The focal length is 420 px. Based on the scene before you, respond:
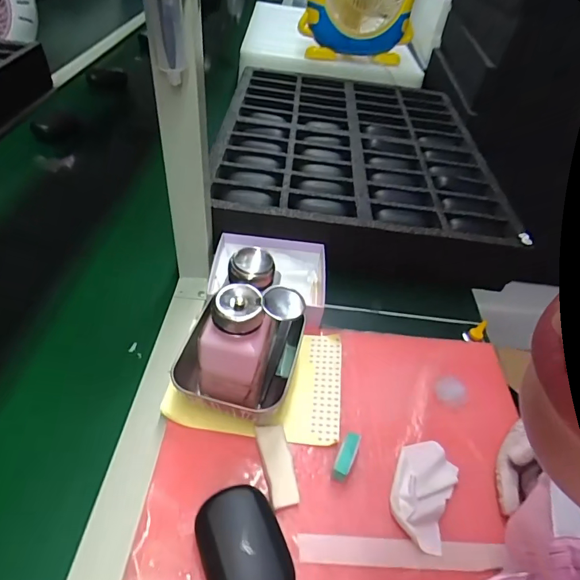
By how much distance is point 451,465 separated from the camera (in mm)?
378

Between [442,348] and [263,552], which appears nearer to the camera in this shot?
[263,552]

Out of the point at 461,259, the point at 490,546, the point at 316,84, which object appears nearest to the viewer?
the point at 490,546

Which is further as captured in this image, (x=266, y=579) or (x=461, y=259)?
(x=461, y=259)

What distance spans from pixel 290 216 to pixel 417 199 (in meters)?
0.19

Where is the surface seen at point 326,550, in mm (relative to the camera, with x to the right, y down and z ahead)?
(28, 201, 324)

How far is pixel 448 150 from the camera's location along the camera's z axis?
0.70m

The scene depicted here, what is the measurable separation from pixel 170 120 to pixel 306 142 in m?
0.31

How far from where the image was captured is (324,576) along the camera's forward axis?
12.25 inches

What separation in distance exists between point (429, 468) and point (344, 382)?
112 mm

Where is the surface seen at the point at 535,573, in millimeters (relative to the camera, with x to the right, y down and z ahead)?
(142, 164, 243)

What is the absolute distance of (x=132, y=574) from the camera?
29.8 centimetres

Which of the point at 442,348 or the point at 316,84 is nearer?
the point at 442,348

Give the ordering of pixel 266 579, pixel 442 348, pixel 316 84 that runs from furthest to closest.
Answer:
pixel 316 84
pixel 442 348
pixel 266 579

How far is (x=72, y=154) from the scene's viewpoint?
796 mm

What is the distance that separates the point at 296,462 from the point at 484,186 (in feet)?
1.60

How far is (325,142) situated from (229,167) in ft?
0.58

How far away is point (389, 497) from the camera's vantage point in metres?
0.35

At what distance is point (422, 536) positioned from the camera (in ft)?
1.09

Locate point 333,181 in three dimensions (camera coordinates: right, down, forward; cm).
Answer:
(6.0, -15.0, 58.3)

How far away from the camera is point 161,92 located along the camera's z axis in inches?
14.06

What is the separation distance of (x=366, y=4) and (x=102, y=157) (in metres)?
0.66

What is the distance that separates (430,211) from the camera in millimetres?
559
